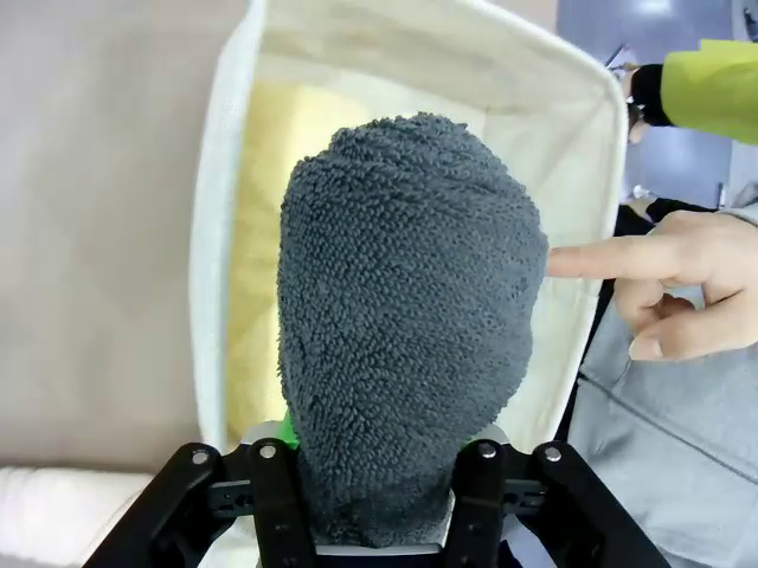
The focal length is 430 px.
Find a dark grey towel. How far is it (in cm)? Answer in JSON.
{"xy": [403, 343], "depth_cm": 9.3}
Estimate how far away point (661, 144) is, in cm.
156.4
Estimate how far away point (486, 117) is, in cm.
32.8
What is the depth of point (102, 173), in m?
0.236
